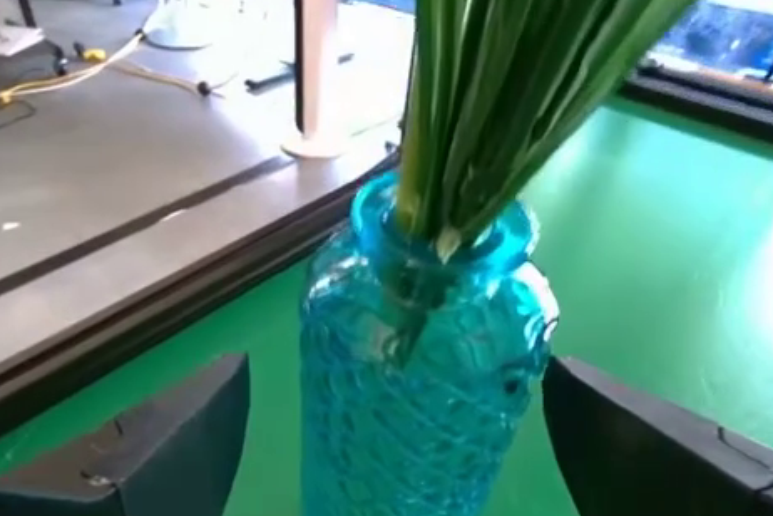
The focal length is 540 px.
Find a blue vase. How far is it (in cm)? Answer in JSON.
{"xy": [427, 329], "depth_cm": 9.8}
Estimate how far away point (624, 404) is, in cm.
8.0
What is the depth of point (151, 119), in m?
2.342
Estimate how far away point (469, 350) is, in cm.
9.8
